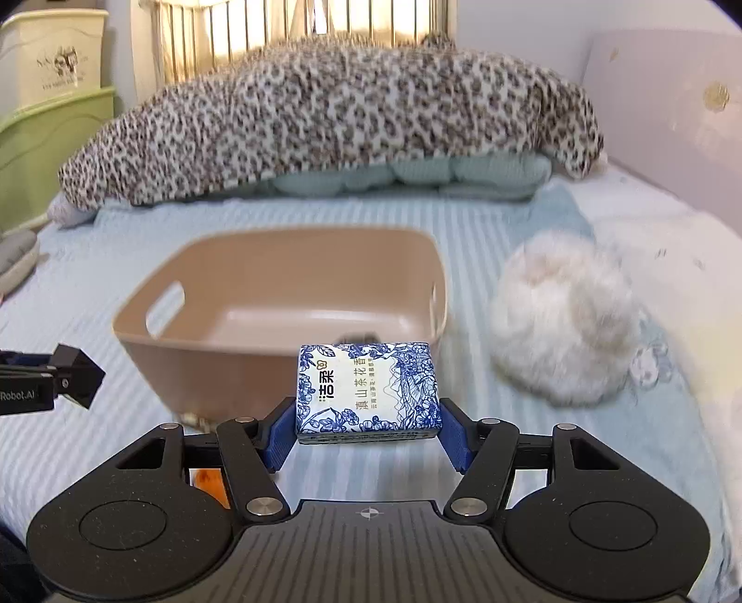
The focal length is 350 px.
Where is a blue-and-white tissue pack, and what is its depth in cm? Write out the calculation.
Position in the image: (356, 392)
Endpoints: (297, 395), (437, 389)
Apparent size = √((437 − 297)² + (395 − 389)²) = 140 px
True size ≈ 5.5 cm
Depth = focal length × true size / apparent size = 350 × 5.5 / 140 = 13.8 cm
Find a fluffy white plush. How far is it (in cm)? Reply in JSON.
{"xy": [565, 311], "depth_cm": 29.1}
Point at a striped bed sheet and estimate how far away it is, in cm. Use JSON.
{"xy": [91, 266], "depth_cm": 56.3}
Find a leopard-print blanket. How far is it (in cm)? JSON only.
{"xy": [320, 101], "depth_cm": 62.7}
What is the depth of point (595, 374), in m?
0.273
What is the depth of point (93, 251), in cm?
62.7
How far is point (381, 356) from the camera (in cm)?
14.3
